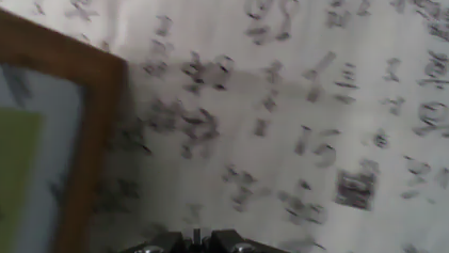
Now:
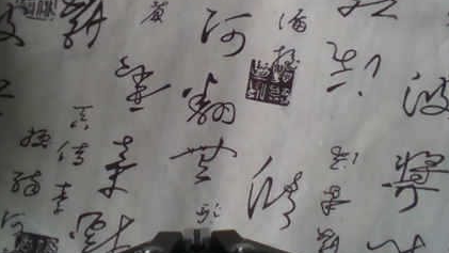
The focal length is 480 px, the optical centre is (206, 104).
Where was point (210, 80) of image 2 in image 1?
[305, 187]
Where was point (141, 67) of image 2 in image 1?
[247, 174]
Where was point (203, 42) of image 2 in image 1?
[298, 154]
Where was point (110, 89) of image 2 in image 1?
[221, 192]
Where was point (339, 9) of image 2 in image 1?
[414, 129]
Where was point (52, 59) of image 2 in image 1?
[173, 165]
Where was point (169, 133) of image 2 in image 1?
[269, 231]
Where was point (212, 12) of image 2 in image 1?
[307, 129]
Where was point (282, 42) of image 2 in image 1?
[365, 156]
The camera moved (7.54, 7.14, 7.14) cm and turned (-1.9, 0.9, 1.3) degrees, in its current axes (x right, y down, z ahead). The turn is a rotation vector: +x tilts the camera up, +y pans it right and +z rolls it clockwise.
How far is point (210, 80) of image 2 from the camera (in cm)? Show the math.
Match in image 1: (305, 187)
Lens distortion: small
With the camera's turn undone = (305, 187) rotated by (1.9, -0.9, -1.3) degrees = (298, 168)
Parallax in x = 298 - 210 = 88 px
Pixels from centre = 298 - 206 = 92 px
Depth = (focal length × move right - pixels from centre × move ahead) / parallax = (480 × 7.54 - 92 × 7.14) / 88 = (3619.2 - 656.88) / 88 = 2962.32 / 88 = 33.7 cm
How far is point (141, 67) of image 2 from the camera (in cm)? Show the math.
Match in image 1: (247, 174)
Lens distortion: small
With the camera's turn undone = (247, 174) rotated by (1.9, -0.9, -1.3) degrees = (241, 157)
Parallax in x = 241 - 141 = 100 px
Pixels from centre = 241 - 206 = 35 px
Depth = (focal length × move right - pixels from centre × move ahead) / parallax = (480 × 7.54 - 35 × 7.14) / 100 = (3619.2 - 249.9) / 100 = 3369.3 / 100 = 33.7 cm
